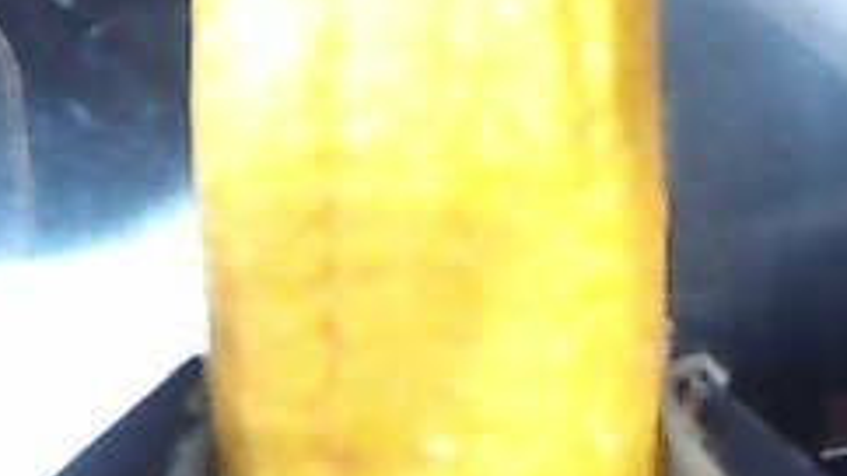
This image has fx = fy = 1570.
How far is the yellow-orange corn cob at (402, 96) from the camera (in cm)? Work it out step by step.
Physical span ≈ 3.3 cm
Edge pixels: (190, 98), (659, 95)
Span in the image = √((659 − 190)² + (98 − 95)²) = 469 px
Distance from the camera = focal length × physical span ÷ span in the image = 1570 × 3.3 ÷ 469 = 11.0 cm
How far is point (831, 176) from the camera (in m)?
0.185
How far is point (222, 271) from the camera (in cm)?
10.9
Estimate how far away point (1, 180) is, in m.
0.181
